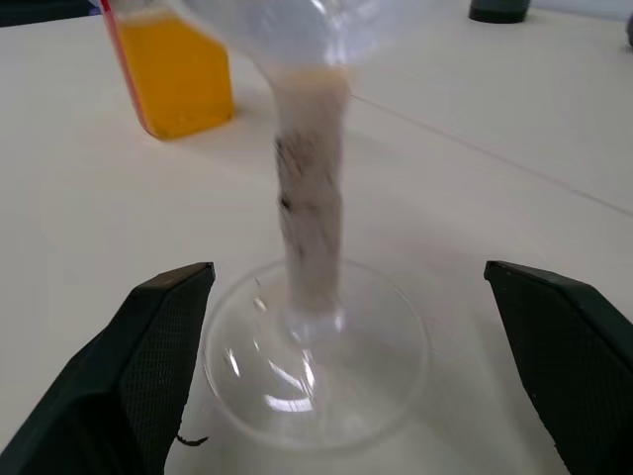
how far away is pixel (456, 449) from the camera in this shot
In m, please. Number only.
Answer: 0.096
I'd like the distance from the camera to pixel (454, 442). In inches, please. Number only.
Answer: 3.8
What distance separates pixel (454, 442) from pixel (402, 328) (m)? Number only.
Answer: 0.036
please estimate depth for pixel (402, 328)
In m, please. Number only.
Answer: 0.123
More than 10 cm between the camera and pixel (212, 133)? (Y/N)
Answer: Y
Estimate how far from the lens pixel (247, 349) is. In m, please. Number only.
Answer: 0.120
